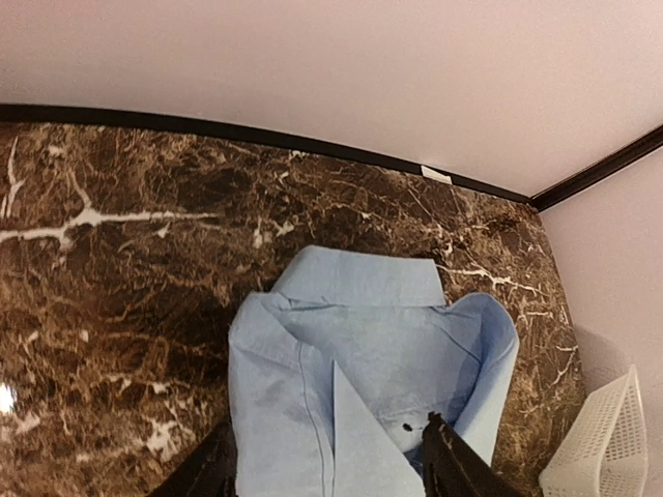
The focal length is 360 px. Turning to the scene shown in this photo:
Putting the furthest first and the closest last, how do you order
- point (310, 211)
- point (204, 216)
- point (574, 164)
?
1. point (574, 164)
2. point (310, 211)
3. point (204, 216)

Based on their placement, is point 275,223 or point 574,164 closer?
point 275,223

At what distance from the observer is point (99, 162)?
0.235m

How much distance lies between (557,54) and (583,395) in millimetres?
589

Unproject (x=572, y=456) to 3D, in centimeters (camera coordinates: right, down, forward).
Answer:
(34.6, 28.5, 34.9)

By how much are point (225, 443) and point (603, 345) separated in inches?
30.79

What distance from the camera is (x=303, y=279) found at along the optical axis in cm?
26.1

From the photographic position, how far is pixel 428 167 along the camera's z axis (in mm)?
496

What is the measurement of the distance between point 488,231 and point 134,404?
49.0 cm

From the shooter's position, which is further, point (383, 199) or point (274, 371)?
point (383, 199)

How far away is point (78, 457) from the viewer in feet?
0.522

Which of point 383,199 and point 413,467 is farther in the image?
point 383,199

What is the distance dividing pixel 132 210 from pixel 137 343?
0.098 meters

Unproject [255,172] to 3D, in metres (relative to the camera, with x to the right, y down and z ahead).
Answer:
(-0.060, -0.069, 0.309)

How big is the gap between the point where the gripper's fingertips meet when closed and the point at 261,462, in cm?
11.0

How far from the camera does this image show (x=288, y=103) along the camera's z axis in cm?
32.6

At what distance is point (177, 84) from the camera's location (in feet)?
0.885

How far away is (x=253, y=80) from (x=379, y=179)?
18.0 cm

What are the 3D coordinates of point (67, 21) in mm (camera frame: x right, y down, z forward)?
(-186, -166, 174)

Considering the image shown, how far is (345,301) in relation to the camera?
0.916 feet

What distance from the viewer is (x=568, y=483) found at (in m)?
0.315

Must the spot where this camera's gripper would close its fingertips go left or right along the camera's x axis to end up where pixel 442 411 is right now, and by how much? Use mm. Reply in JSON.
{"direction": "right", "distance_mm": 105}

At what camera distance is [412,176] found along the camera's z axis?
433mm

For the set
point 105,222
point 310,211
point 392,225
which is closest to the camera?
point 105,222

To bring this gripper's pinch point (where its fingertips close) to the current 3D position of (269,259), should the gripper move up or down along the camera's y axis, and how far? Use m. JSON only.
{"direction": "up", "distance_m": 0.046}

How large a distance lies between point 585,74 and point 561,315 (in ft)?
1.394

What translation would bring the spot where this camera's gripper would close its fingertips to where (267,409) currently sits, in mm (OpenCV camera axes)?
(-33, 36, 93)
